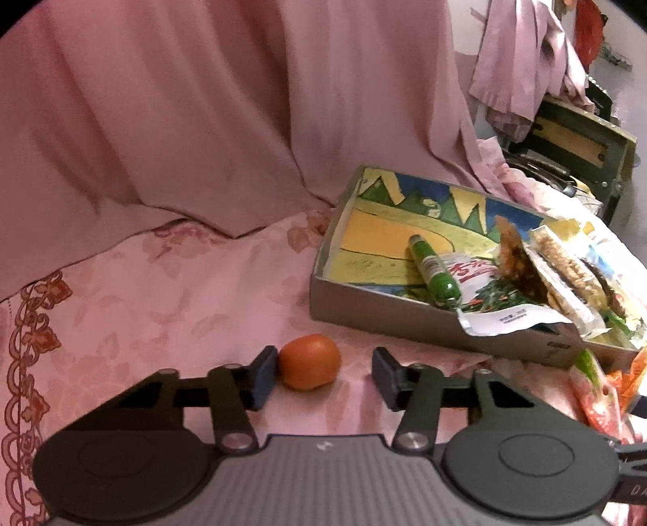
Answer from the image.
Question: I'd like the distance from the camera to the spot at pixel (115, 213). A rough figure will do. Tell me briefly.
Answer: Looks like 25 cm.

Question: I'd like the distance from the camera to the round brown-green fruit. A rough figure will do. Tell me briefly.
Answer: I can't see the round brown-green fruit here.

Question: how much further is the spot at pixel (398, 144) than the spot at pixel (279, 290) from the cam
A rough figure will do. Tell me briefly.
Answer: 21 cm farther.

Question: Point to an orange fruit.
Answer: (310, 361)

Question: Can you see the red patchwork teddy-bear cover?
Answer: No.

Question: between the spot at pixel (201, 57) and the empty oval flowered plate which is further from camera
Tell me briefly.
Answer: This photo doesn't show any empty oval flowered plate.

